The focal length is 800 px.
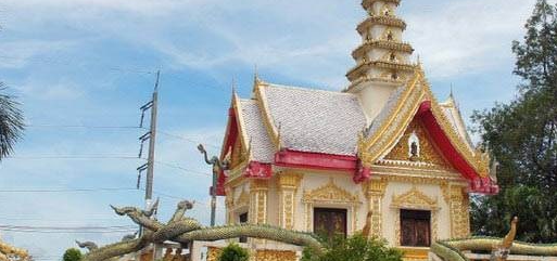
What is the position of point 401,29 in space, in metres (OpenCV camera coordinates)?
(4.06, -3.34, 26.47)

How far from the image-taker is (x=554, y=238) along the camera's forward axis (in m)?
28.4

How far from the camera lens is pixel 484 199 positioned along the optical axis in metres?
31.6

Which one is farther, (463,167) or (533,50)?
(533,50)

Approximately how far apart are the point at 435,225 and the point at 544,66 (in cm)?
1494

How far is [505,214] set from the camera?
30.0 metres

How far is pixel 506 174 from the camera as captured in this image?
3264 cm

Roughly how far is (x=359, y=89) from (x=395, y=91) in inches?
52.2

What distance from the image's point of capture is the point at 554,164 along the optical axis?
3233 centimetres

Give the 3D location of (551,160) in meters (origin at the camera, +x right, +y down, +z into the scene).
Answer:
(11.11, 1.24, 32.30)

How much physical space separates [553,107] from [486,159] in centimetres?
1071

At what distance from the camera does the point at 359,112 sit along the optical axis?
960 inches

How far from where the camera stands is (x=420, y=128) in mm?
22820

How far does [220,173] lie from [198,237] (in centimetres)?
834

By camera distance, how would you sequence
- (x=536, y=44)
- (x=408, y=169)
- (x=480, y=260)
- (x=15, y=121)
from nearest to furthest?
1. (x=15, y=121)
2. (x=480, y=260)
3. (x=408, y=169)
4. (x=536, y=44)

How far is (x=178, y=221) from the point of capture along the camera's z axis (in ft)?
52.2

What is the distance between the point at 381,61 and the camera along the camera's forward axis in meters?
25.5

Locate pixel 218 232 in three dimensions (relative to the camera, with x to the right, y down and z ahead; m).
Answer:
(-1.21, 2.07, 16.40)

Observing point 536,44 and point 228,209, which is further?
point 536,44

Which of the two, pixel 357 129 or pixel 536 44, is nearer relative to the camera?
pixel 357 129

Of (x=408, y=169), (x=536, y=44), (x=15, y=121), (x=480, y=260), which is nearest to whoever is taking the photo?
(x=15, y=121)

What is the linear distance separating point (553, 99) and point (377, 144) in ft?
45.6

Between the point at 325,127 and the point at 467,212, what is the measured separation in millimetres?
4770
